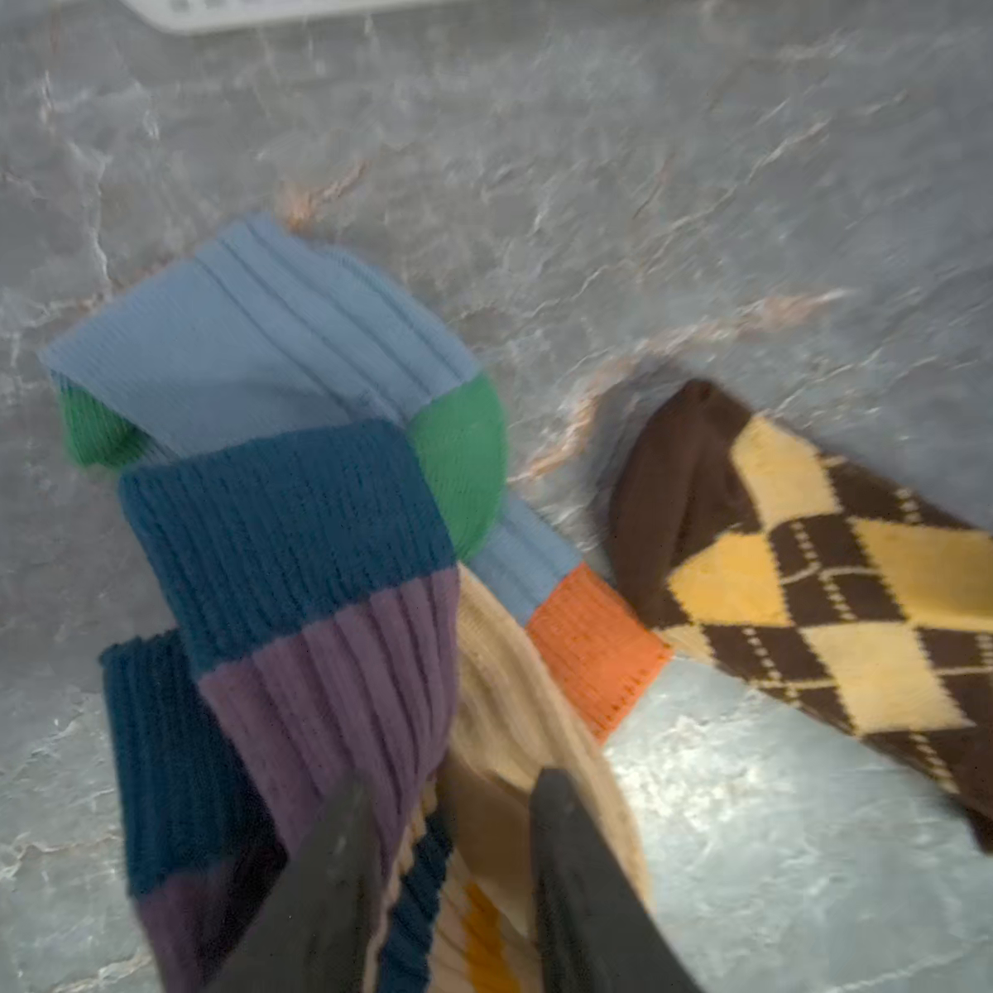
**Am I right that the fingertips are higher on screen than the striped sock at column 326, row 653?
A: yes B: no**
B: no

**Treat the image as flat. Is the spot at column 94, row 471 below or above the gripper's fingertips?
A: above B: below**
A: above

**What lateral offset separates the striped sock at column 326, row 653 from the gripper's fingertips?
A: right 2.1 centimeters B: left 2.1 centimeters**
B: left 2.1 centimeters

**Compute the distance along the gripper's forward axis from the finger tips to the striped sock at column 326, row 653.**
1.9 centimeters

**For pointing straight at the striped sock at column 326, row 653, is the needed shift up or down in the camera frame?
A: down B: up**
B: up

